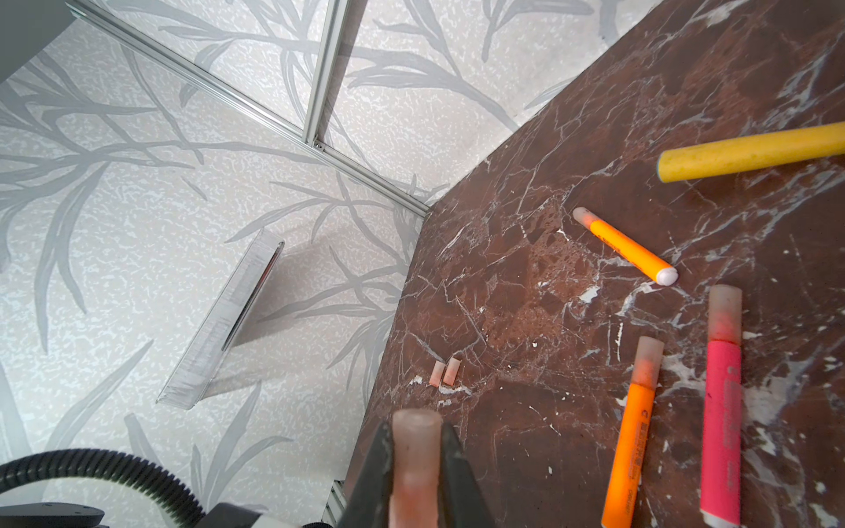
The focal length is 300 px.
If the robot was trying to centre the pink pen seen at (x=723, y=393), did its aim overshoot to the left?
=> yes
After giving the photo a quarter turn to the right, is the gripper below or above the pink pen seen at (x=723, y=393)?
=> above
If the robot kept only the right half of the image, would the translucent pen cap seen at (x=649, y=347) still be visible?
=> yes
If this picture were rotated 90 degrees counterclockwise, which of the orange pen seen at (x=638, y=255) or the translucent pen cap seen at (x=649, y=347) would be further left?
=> the orange pen
